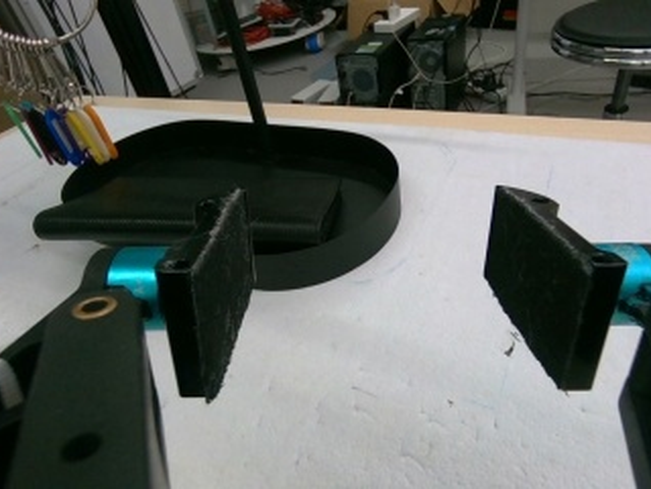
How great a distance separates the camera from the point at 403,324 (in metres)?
0.234

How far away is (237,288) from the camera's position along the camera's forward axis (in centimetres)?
10.1

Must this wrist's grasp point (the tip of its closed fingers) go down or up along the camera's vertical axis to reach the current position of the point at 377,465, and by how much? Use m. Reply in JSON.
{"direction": "down", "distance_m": 0.082}

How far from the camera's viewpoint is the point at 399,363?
0.708 feet

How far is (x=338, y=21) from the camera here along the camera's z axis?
301.9 centimetres

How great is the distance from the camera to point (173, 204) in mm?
286

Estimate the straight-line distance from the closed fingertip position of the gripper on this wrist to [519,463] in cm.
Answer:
11.7

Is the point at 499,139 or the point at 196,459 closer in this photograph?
the point at 196,459

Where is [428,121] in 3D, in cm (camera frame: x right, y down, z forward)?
(10.5, -12.6, 44.9)

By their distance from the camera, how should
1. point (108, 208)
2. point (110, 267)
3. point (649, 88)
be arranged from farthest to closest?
point (649, 88)
point (108, 208)
point (110, 267)

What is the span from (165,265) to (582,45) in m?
0.981

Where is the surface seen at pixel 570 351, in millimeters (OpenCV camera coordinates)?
(43, 19, 77)

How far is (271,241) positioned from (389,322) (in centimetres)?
8.3

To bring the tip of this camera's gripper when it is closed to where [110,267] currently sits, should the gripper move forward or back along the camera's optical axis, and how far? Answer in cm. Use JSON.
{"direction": "back", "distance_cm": 2.6}

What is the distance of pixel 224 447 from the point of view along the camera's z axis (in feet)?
0.653

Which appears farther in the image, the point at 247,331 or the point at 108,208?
the point at 108,208

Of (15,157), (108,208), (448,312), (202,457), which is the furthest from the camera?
(15,157)

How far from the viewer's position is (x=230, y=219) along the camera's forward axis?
0.099 meters

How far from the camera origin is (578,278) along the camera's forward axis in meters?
0.073

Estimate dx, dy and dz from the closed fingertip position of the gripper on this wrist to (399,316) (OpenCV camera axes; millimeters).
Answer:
(29, 31, 127)

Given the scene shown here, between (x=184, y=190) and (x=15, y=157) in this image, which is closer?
(x=184, y=190)

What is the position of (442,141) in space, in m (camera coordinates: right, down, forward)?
(0.101, -0.089, 0.379)

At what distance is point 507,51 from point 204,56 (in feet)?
6.063

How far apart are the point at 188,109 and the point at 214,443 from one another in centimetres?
48.6

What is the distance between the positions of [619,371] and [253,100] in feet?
1.012

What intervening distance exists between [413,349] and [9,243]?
35.5 cm

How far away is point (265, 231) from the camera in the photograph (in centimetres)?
25.7
